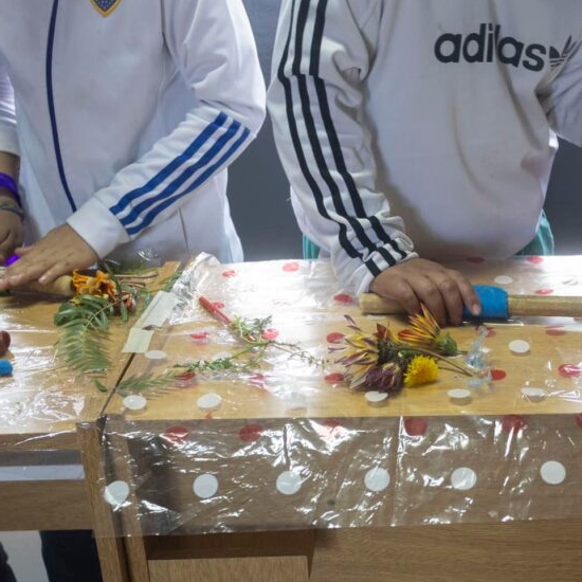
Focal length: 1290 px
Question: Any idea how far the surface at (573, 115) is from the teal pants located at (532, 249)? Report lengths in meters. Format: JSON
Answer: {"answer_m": 0.26}

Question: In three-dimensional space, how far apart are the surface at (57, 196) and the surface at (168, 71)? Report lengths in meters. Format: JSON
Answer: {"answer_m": 0.28}

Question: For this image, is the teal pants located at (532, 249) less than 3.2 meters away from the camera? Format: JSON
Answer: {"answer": true}

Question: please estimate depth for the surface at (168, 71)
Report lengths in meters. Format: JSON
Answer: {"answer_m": 2.01}

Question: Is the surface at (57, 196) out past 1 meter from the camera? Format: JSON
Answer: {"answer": true}

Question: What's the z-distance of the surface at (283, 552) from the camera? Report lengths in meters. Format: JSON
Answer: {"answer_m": 1.61}

